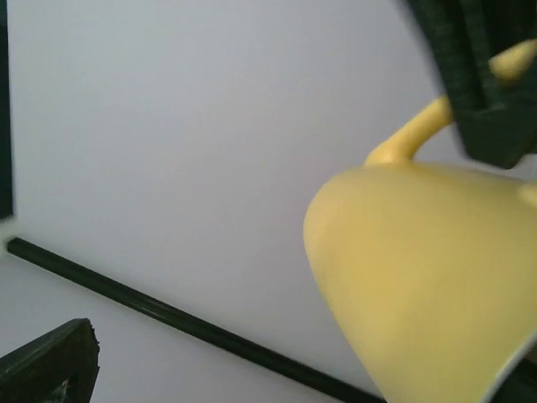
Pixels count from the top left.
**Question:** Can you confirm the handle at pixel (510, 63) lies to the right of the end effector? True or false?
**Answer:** true

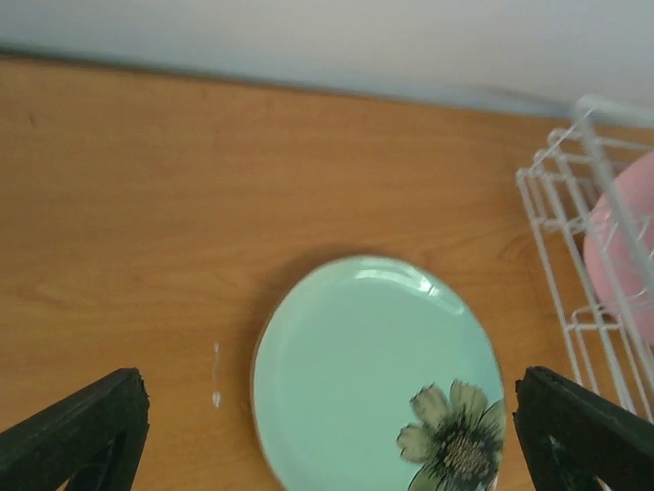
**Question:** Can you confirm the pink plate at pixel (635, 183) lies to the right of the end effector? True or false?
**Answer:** true

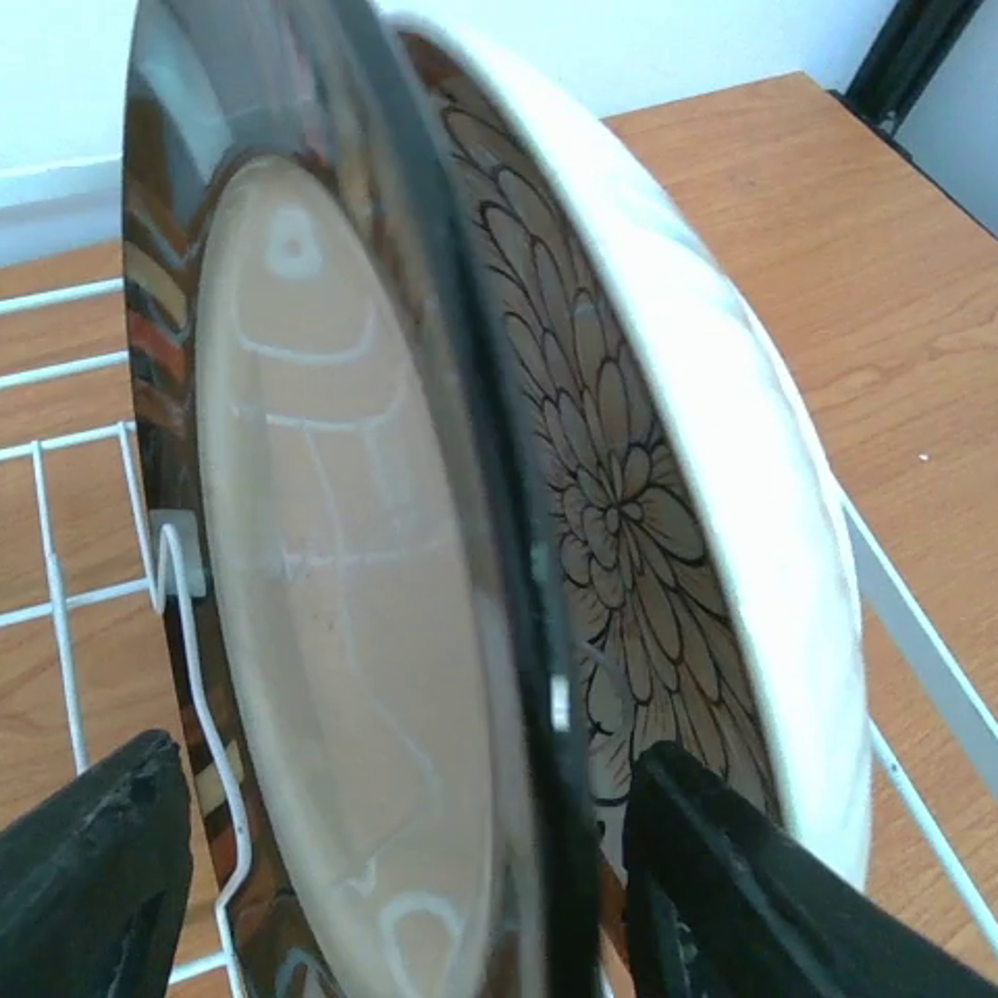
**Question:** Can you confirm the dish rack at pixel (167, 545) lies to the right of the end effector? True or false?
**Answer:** false

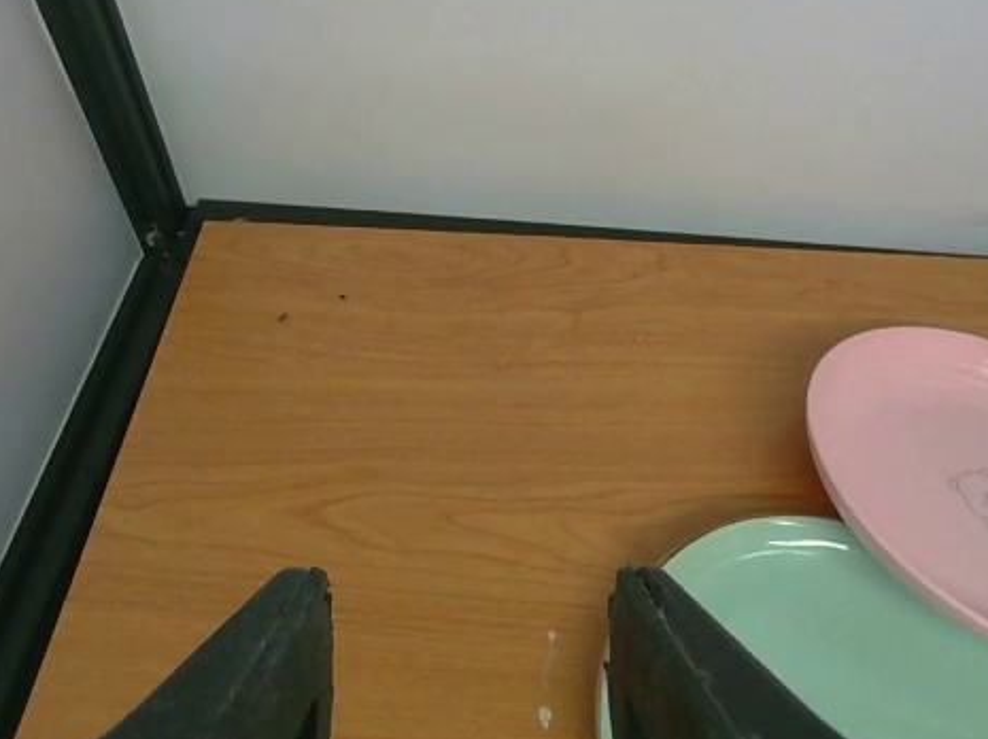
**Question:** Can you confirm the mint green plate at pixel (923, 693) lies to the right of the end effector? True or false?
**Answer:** true

